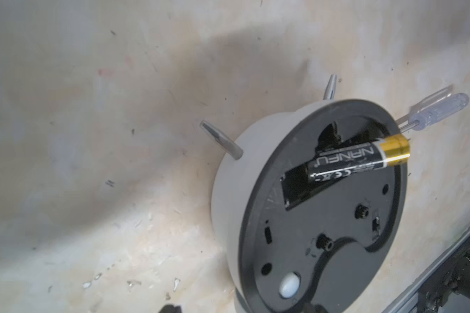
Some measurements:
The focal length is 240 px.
**open gripper how much for the battery located at x=334, y=164?**
0.011 metres

**What's the distance from my viewpoint to the battery located at x=334, y=164?**
0.100 metres

